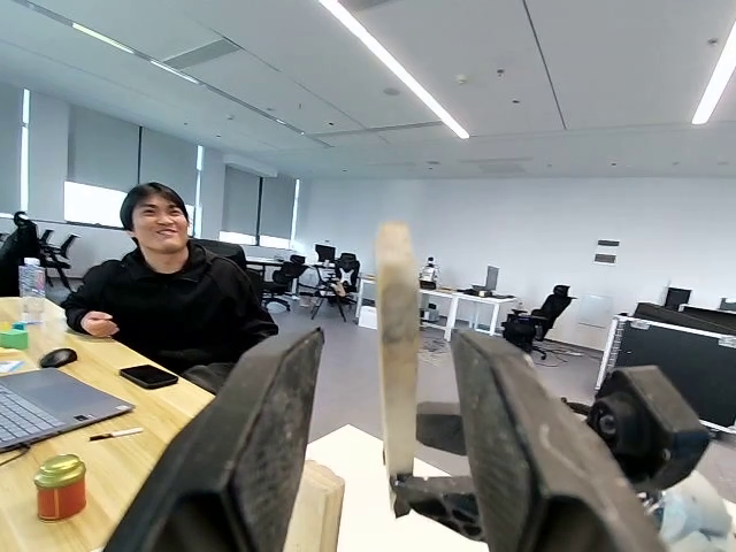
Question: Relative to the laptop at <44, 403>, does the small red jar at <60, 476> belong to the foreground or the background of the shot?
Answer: the foreground

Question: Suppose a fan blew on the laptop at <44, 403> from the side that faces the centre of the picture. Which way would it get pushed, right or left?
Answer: left

